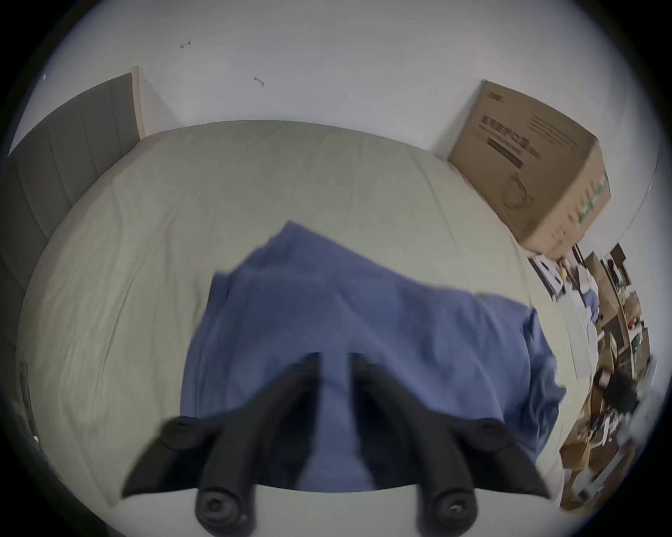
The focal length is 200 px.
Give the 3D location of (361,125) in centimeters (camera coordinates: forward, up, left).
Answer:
(69.4, 60.8, -10.5)

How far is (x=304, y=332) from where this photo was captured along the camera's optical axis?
184 millimetres

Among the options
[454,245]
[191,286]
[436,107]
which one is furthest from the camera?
[436,107]

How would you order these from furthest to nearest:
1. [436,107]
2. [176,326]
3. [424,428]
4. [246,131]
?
[436,107]
[246,131]
[176,326]
[424,428]

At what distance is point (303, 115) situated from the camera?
635 millimetres

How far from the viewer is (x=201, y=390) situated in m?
0.132

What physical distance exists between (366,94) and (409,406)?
0.916 m

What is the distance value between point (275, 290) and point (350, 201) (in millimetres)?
221

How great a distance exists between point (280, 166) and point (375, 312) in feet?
1.143

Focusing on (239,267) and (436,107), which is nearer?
(239,267)

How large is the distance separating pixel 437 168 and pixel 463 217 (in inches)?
12.83

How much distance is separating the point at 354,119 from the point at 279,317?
0.835m

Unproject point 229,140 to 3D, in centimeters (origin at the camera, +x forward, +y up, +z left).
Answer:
(43.6, 36.8, 30.5)

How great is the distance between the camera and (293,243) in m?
0.253

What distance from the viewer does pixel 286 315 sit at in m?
0.190

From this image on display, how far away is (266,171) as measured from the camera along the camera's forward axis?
1.157 feet

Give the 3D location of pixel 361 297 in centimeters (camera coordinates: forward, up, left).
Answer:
(22.0, -3.1, -2.7)

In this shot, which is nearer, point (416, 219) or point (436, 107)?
point (416, 219)

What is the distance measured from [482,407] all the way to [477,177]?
0.865 meters

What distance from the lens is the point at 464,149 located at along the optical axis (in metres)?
0.700

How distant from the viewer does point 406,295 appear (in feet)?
0.766

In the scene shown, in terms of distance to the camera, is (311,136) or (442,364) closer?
(442,364)

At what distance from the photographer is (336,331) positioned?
190 mm
